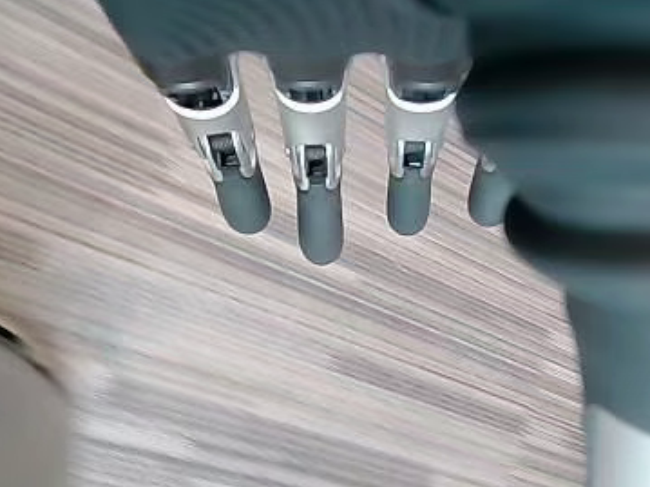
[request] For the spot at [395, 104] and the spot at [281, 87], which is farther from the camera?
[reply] the spot at [395, 104]
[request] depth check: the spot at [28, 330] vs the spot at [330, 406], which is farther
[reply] the spot at [330, 406]
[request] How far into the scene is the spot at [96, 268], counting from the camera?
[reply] around 0.519 meters
